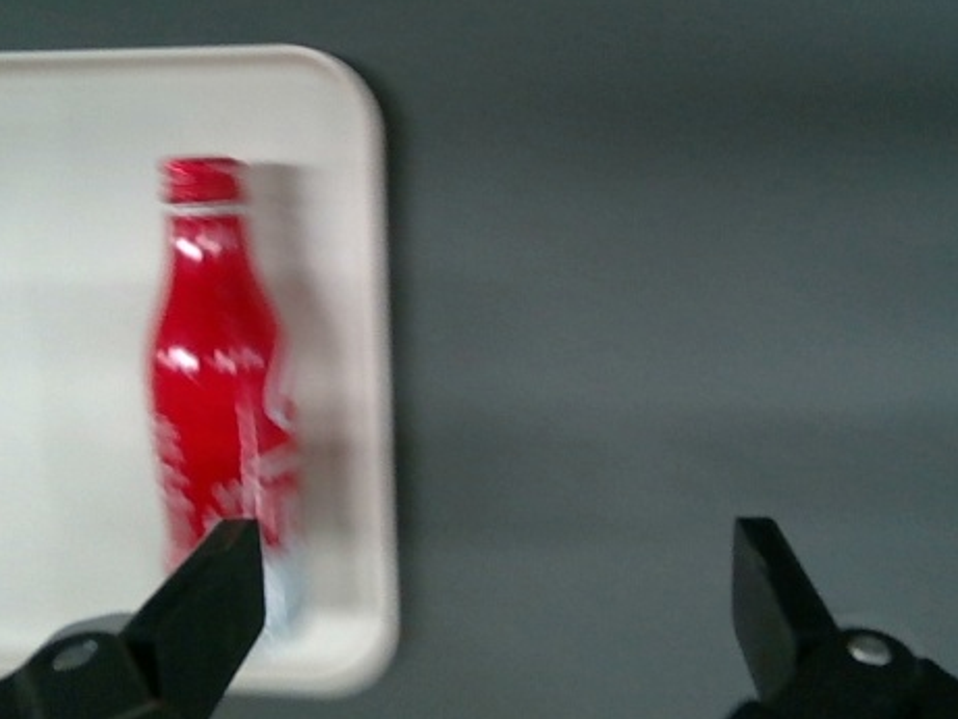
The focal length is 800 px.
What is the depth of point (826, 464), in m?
0.33
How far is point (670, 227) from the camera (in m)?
0.32
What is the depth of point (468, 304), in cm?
33.1
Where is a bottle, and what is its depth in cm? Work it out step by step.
Position in the image: (223, 402)
Edges: (153, 404), (289, 391)
Apparent span = √((289 - 153)² + (404 - 391)²) = 137 px
Physical span ≈ 5.1 cm
Distance = focal length × physical span / apparent span = 800 × 5.1 / 137 = 29.8 cm
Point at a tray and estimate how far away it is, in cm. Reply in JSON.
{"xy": [15, 231], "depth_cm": 33.8}
